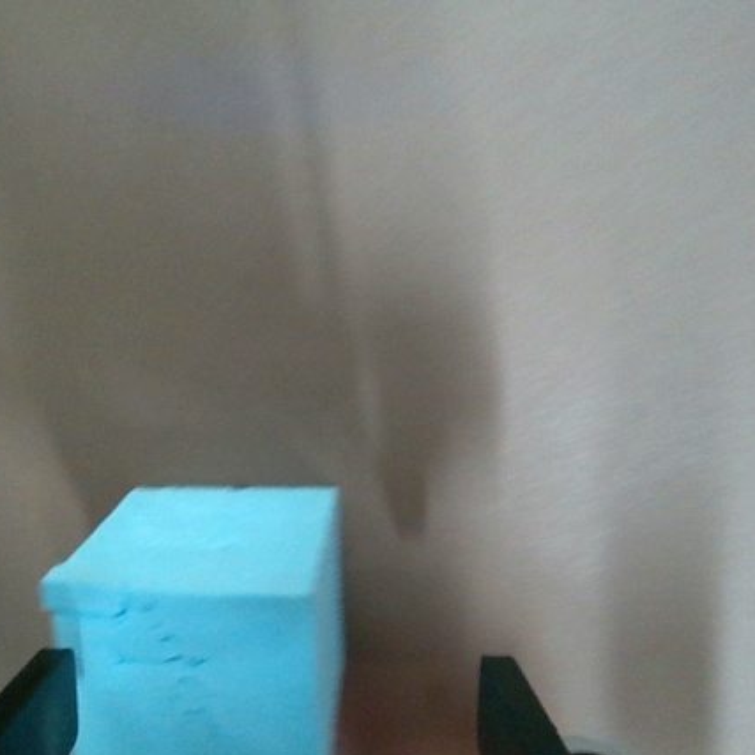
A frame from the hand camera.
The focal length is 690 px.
Operator: What horizontal-and-vertical displacement aligns the gripper with the light blue block at column 202, row 646?
Robot: left: 1.5 cm; up: 1.8 cm
Operator: How far away from the viewer does the light blue block at column 202, row 646 sit?
A. 14.7 cm
B. 29.8 cm
C. 3.6 cm
D. 7.2 cm
Robot: A.
